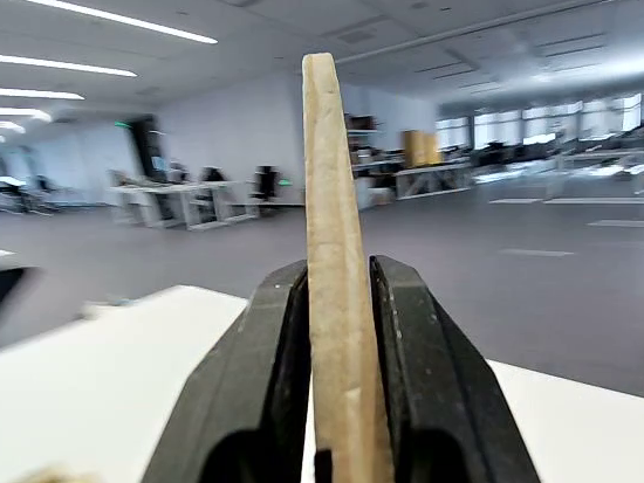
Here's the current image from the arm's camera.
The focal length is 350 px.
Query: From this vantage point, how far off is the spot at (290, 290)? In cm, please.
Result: 7.7 centimetres.
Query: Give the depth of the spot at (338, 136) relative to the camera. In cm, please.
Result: 10.5 centimetres.
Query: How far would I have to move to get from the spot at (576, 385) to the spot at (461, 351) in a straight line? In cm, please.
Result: 40.8 centimetres.
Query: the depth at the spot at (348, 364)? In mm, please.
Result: 69 millimetres.
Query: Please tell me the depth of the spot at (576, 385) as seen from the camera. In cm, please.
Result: 36.3 centimetres.
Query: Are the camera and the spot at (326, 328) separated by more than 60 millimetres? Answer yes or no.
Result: Yes.
